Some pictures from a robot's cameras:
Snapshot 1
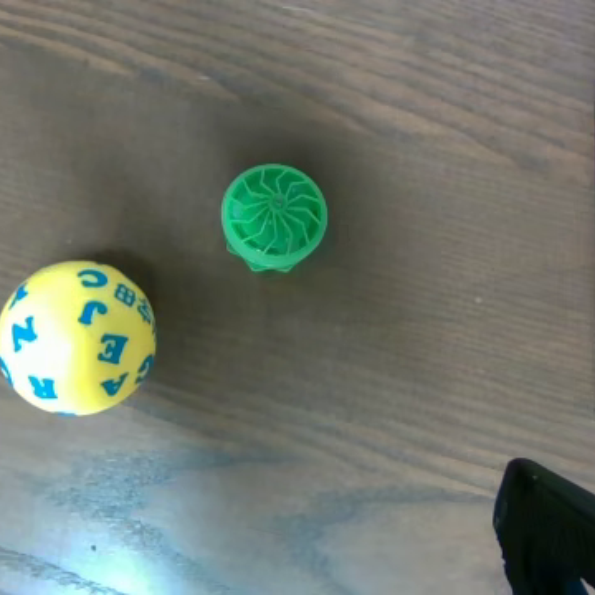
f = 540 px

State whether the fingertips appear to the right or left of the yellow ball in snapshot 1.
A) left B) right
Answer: B
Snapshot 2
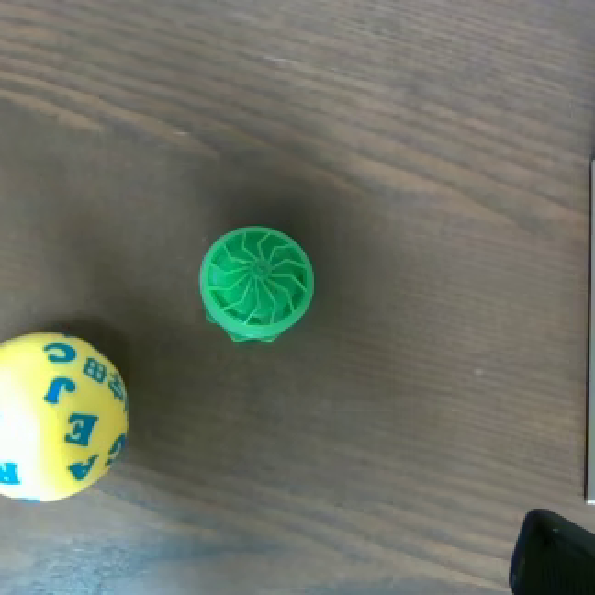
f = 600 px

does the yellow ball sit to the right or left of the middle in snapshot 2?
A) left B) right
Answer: A
